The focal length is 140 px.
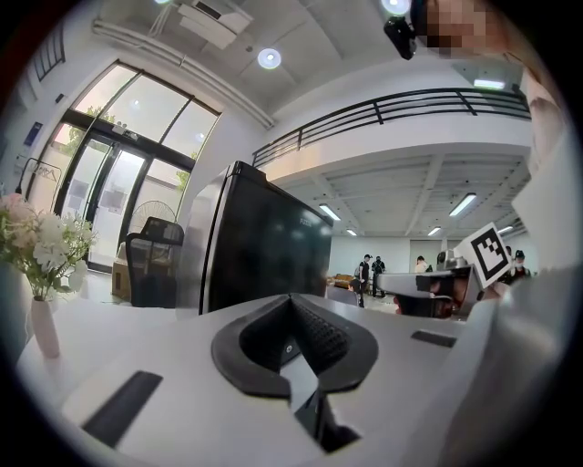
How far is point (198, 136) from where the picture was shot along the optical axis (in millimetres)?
2661

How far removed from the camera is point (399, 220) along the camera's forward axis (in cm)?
371.1

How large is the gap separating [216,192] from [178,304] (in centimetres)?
40.5

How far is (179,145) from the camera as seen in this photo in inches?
92.85

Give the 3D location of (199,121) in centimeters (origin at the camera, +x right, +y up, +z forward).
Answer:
(-232.1, 275.7, 263.9)

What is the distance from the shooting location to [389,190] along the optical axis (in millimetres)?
2440

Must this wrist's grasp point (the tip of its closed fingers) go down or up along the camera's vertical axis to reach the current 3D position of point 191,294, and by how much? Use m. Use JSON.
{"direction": "down", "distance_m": 0.089}

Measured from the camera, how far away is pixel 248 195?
249 millimetres

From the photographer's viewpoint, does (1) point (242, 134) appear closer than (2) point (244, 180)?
No

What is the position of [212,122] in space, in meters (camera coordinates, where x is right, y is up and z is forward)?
(-2.096, 2.876, 2.901)

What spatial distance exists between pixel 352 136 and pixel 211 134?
316.0 cm

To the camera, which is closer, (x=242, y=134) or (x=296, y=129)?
(x=296, y=129)

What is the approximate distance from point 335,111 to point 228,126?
2.732 m

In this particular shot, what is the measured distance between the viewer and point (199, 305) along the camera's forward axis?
7.92 inches

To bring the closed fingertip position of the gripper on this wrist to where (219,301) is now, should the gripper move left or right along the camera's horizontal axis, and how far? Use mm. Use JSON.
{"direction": "left", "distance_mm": 127}

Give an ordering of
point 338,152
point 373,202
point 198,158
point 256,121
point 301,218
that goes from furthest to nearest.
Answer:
point 256,121, point 373,202, point 198,158, point 338,152, point 301,218

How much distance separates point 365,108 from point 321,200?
7.647ft

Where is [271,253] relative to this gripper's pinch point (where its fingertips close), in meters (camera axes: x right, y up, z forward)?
(-0.046, 0.000, 0.179)

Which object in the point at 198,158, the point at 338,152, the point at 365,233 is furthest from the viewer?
the point at 365,233

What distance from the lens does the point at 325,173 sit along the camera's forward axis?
2.463 metres

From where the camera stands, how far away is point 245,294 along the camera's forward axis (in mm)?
240

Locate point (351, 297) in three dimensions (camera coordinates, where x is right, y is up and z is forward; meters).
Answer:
(0.503, -0.571, 1.003)

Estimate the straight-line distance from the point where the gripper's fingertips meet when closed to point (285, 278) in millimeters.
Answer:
221

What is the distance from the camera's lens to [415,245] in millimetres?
4490

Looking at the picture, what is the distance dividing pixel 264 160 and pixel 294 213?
136.38 inches

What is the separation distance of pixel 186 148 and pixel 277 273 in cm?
378.3

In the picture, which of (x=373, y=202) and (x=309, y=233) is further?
(x=373, y=202)
